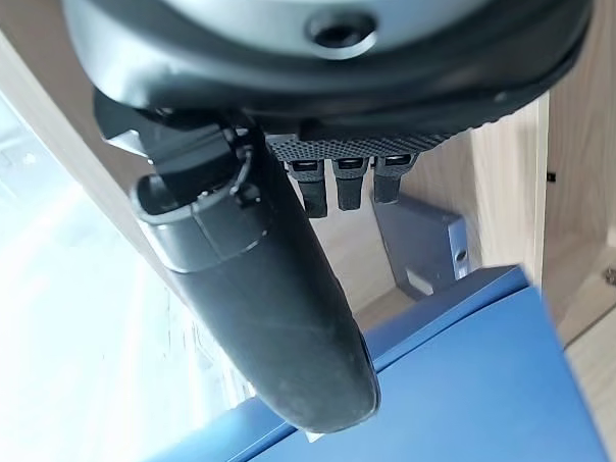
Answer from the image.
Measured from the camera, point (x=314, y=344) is 6.9 centimetres away.
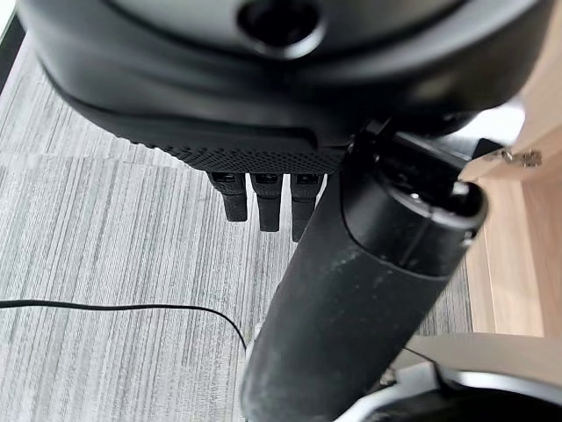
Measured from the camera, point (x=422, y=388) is 8.2 centimetres away.
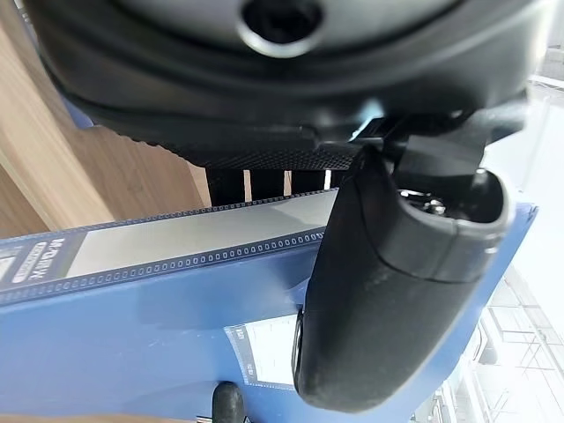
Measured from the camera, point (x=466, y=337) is 13.4 centimetres away.
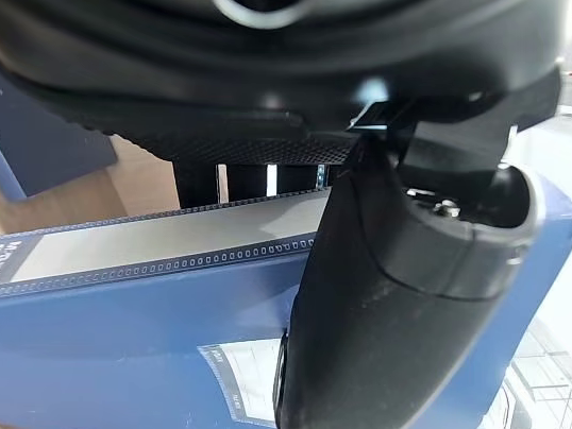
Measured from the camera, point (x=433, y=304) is 5.9 centimetres away.
